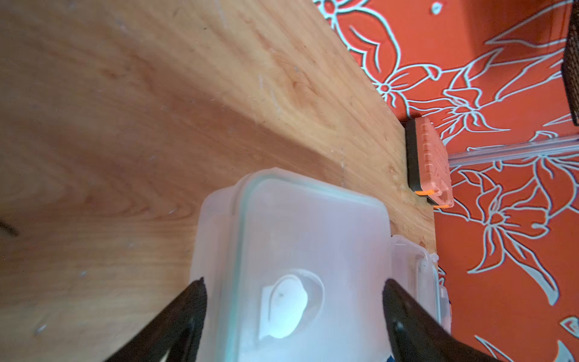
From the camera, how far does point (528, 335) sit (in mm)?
530

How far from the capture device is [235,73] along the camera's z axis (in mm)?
196

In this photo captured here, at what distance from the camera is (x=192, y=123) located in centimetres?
16.1

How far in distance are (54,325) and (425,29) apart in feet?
1.781

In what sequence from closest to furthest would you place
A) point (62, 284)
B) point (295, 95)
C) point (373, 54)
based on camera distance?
point (62, 284) < point (295, 95) < point (373, 54)

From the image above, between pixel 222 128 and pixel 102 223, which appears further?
pixel 222 128

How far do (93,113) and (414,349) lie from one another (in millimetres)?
195

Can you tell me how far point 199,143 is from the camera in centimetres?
16.3

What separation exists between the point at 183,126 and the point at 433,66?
0.500m

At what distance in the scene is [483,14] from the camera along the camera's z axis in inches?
12.99

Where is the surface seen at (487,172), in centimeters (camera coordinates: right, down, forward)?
(64.4, -0.7, 67.2)

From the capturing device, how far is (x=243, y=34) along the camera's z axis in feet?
0.685

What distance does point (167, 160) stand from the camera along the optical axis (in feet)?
0.479

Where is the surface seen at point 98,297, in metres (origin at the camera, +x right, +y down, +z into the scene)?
(-0.108, 0.064, 0.113)

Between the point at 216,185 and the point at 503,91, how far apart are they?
25.21 inches

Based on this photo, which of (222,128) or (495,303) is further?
(495,303)

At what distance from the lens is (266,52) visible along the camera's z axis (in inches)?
9.02

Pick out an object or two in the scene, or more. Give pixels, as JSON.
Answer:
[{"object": "little white plug", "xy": [283, 305]}, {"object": "lidded lunch box", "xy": [307, 244]}]
